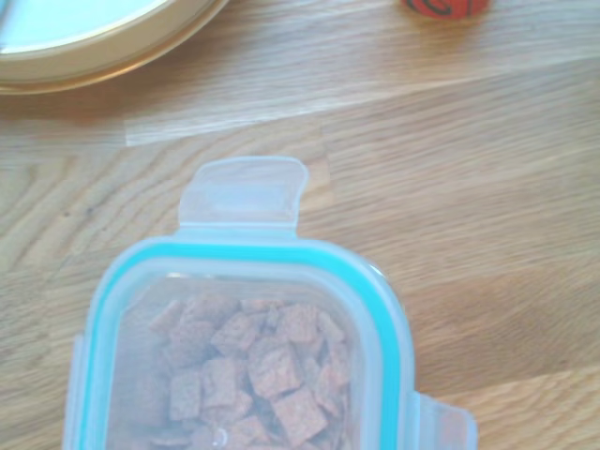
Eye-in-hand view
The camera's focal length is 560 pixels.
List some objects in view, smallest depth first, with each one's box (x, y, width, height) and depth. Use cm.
- brown cereal square: [228, 416, 41, 34]; 24.5 cm
- round gold-rimmed tin: [0, 0, 228, 95]; 26.9 cm

